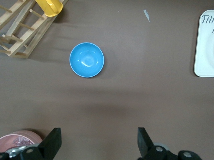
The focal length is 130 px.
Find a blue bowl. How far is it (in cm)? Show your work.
Position in the image: (87, 60)
Endpoints: (69, 60), (104, 60)
Span in the image = 104 - 69 = 35 px
Real span ≈ 13.6 cm
Distance = focal length × real span / span in the image = 130 × 13.6 / 35 = 50.5 cm
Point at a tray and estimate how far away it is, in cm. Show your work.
Position in the image: (202, 60)
Endpoints: (203, 12), (203, 76)
Span in the image = 76 - 12 = 64 px
Real span ≈ 25.9 cm
Distance = focal length × real span / span in the image = 130 × 25.9 / 64 = 52.6 cm
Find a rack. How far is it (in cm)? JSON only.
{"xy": [27, 35], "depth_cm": 47.6}
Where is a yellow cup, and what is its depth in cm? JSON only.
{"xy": [49, 6], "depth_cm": 43.9}
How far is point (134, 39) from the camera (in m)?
0.54
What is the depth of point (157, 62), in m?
0.55
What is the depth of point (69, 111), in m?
0.58
